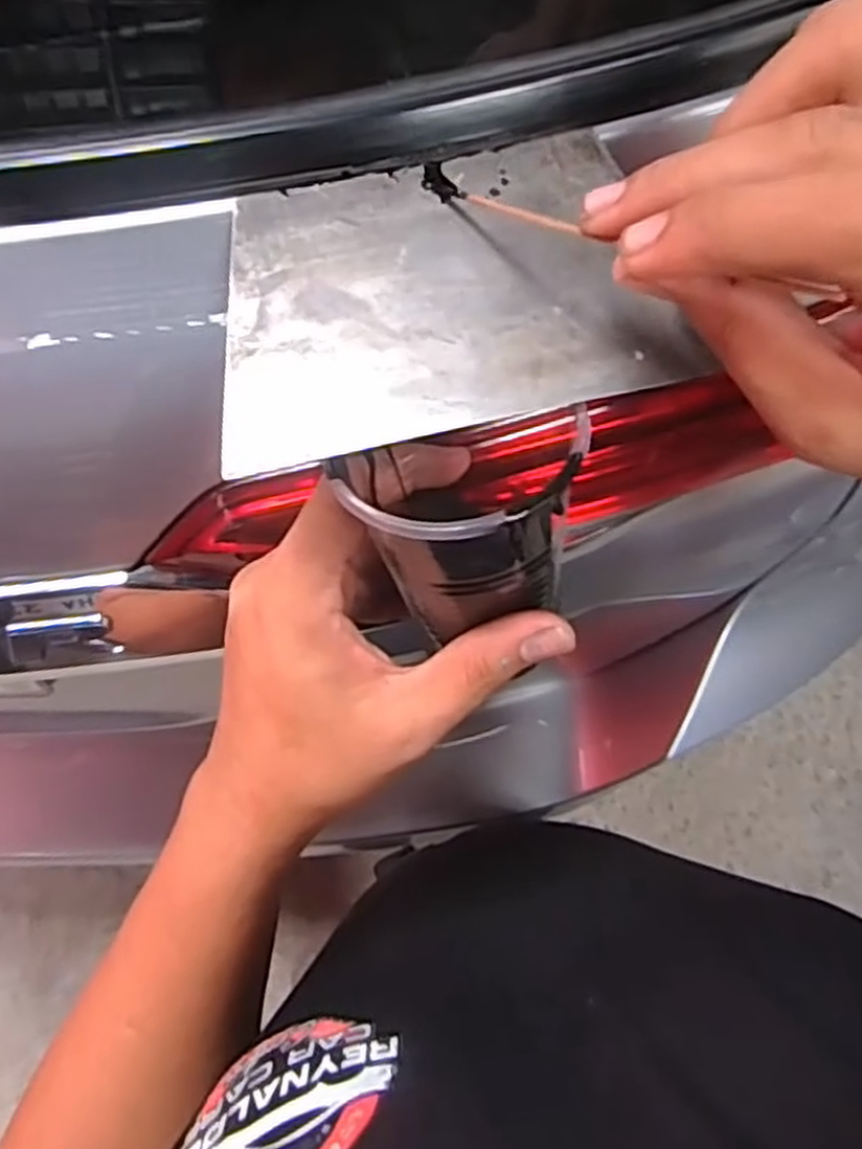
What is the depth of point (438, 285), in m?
0.232
